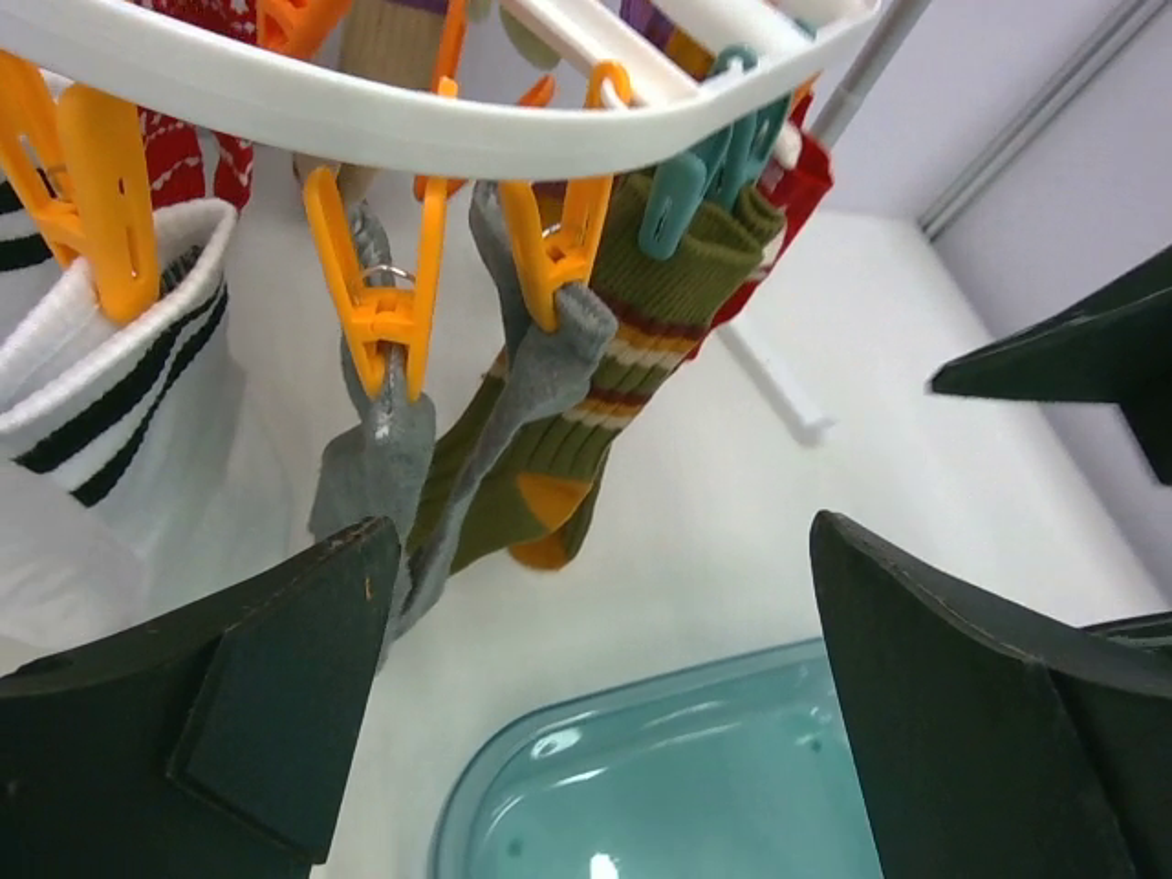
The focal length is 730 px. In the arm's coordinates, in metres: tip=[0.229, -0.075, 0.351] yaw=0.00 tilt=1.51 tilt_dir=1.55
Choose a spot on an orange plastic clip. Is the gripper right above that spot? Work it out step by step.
Orange plastic clip: pixel (555, 257)
Where the gripper would land: (357, 790)
Gap right in the picture ≈ -0.006 m (as if seen from straight overhead; perspective puts the point's pixel right of the landing spot)
Gap up in the picture ≈ 0.072 m
Picture right, in the arm's axes = (cos(yaw), sin(yaw)) = (cos(0.00), sin(0.00)) = (1.000, 0.000)
Picture up, in the arm's axes = (-sin(yaw), cos(yaw)) = (0.000, 1.000)
Move = gap right · picture right + gap up · picture up = -0.006 · (1.000, 0.000) + 0.072 · (0.000, 1.000) = (-0.006, 0.072) m
Goal = tip + move = (0.229, -0.075) + (-0.006, 0.072) = (0.223, -0.003) m
Length of the move = √((-0.006)² + 0.072²) = 0.072 m
Lined up (within 0.02 m)? 0.072 ≥ 0.02, so no
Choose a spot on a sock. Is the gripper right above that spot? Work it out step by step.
Sock: pixel (546, 553)
Where the gripper would land: (357, 790)
Gap right in the picture ≈ 0.100 m
Gap up in the picture ≈ 0.157 m
Picture right, in the arm's axes = (cos(yaw), sin(yaw)) = (cos(0.00), sin(0.00)) = (1.000, 0.000)
Picture up, in the arm's axes = (-sin(yaw), cos(yaw)) = (0.000, 1.000)
Move = gap right · picture right + gap up · picture up = 0.100 · (1.000, 0.000) + 0.157 · (0.000, 1.000) = (0.100, 0.157) m
Goal = tip + move = (0.229, -0.075) + (0.100, 0.157) = (0.329, 0.082) m
Length of the move = √(0.100² + 0.157²) = 0.186 m
Lined up (within 0.02 m)? 0.186 ≥ 0.02, so no
